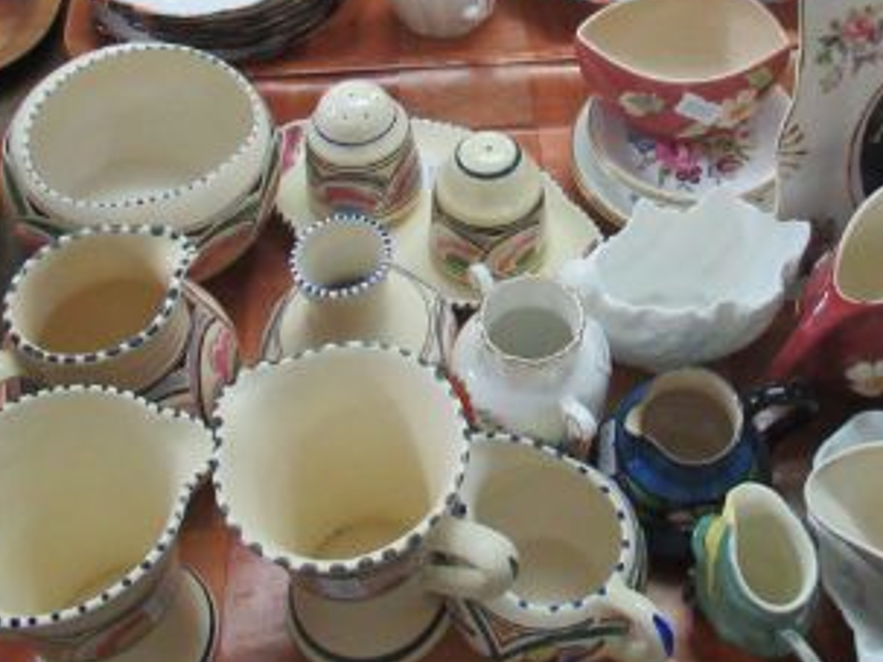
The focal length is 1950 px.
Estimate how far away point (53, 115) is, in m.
1.03
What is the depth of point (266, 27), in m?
1.12
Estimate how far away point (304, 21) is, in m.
1.14
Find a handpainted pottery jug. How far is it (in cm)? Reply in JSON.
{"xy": [356, 500], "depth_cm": 89.7}
